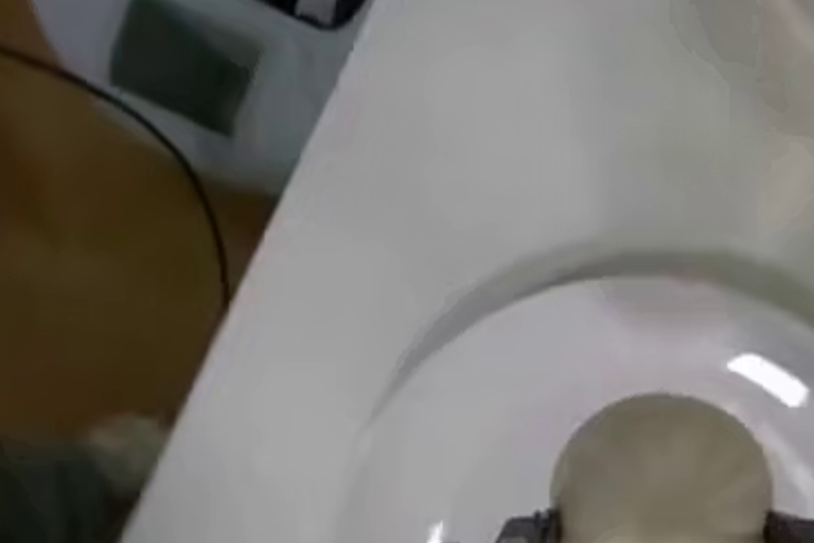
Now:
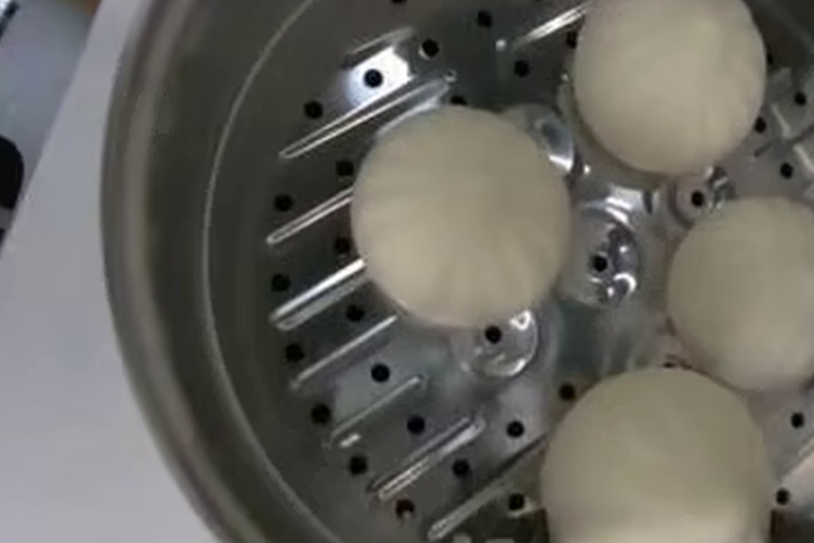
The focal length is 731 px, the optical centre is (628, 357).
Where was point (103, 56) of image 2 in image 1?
out of view
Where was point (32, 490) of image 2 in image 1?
[461, 36]
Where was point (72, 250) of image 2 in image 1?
out of view
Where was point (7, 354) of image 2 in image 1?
out of view
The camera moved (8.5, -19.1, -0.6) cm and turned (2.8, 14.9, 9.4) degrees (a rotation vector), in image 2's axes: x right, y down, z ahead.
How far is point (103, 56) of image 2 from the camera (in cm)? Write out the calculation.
Match in image 1: out of view, so can't triangulate
Depth ≈ 37.5 cm
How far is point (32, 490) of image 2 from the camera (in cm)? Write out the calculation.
Match in image 1: (461, 36)
Lens distortion: too large to triangulate
Depth ≈ 35.3 cm
